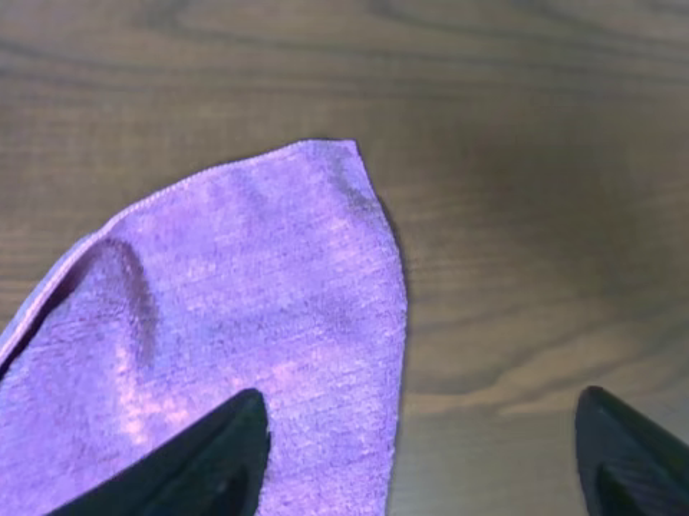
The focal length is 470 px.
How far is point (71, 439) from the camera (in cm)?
23.2
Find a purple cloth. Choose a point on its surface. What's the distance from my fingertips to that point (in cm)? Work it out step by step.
Where the fingertips would meet: at (414, 426), depth ~ 9.5 cm
Purple cloth: at (228, 293), depth ~ 25.1 cm
Ahead = object depth - fingertip depth = 25.1 - 9.5 = 15.6 cm
Right of the fingertips ~ -10.0 cm
Down from the fingertips ~ -1.5 cm
Total distance = sqrt(ahead**2 + right**2 + down**2) = sqrt(15.6**2 + (-10.0)**2 + (-1.5)**2) = 18.6 cm
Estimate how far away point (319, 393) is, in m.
0.250
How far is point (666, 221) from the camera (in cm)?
29.0
